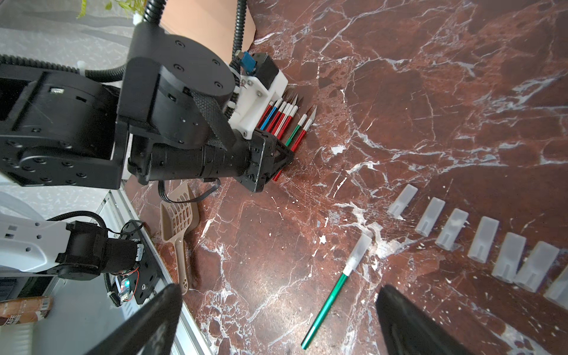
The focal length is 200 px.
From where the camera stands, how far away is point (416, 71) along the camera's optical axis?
0.28 m

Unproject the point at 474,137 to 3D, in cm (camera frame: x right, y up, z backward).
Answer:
(22.2, 4.3, -22.3)

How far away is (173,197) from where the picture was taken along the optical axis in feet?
1.42

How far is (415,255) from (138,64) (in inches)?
11.41

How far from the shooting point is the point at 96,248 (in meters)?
0.36

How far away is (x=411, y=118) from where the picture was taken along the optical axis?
0.859 feet

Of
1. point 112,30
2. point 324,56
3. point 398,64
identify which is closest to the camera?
point 398,64

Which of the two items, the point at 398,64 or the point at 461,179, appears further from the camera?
the point at 398,64

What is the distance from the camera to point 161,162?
0.595 ft

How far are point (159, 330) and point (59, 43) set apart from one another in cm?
69.8

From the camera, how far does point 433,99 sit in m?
0.26

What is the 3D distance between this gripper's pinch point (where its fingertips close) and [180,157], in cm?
14.9

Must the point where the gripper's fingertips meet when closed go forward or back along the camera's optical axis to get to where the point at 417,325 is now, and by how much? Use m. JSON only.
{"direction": "back", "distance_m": 0.027}

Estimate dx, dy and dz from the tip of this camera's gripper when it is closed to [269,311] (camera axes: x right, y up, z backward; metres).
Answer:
(-0.010, -0.117, -0.175)

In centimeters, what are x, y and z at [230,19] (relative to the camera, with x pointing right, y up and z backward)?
(-10.1, 32.3, -43.6)

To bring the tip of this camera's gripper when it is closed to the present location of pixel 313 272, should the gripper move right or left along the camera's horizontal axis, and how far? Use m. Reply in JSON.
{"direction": "right", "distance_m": 0.047}

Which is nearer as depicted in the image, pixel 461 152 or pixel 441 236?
pixel 441 236

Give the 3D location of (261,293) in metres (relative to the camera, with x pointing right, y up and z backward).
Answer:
(-0.021, -0.152, -0.283)

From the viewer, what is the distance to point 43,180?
0.466 feet

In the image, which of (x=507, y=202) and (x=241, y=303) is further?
(x=241, y=303)

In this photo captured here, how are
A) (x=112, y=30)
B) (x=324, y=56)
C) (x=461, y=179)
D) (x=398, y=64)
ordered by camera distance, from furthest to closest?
1. (x=112, y=30)
2. (x=324, y=56)
3. (x=398, y=64)
4. (x=461, y=179)

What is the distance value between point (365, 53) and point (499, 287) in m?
0.33

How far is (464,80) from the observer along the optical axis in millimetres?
246

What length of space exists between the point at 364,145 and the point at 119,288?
56.4 centimetres

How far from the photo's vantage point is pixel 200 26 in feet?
1.36

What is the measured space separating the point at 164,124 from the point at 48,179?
0.09 metres

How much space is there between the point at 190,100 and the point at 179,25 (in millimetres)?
391
